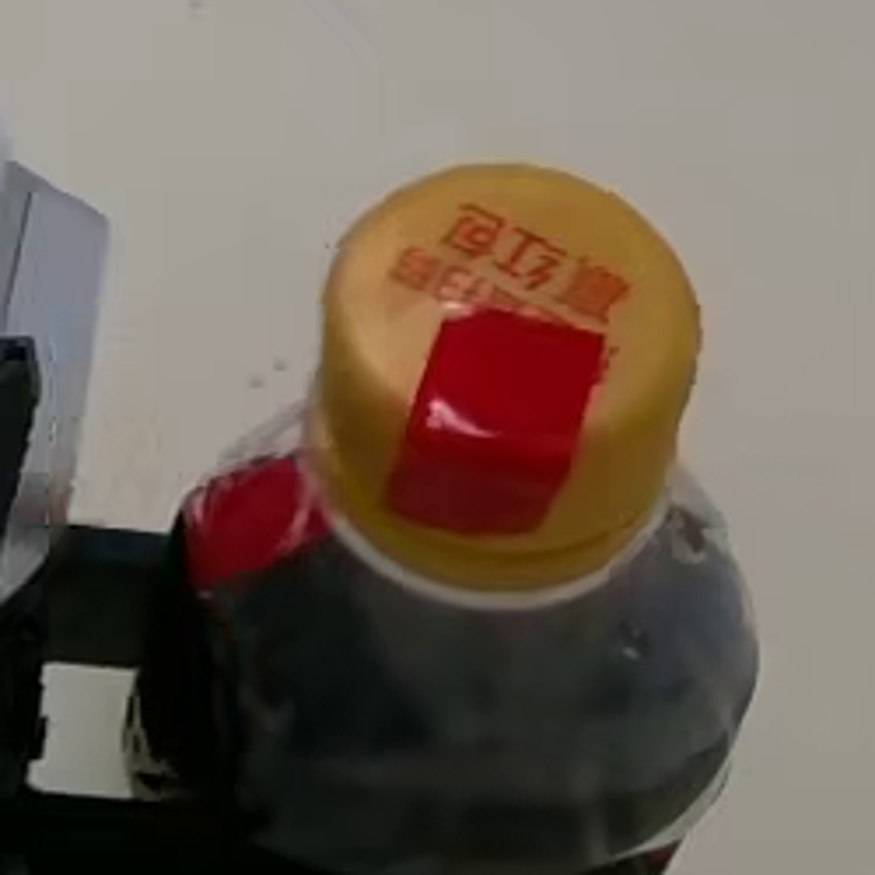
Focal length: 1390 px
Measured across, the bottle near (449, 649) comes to 5.6 cm.
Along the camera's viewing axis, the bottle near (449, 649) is 11.9 cm out.
